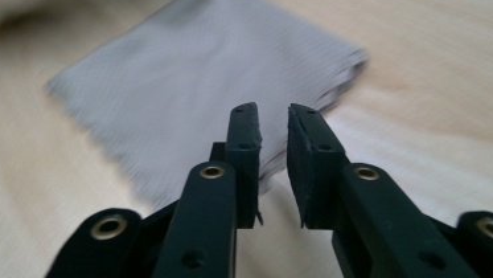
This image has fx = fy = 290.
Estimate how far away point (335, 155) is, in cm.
7.2
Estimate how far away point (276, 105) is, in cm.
14.6
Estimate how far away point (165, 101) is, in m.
0.154
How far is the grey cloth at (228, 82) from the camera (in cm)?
16.1
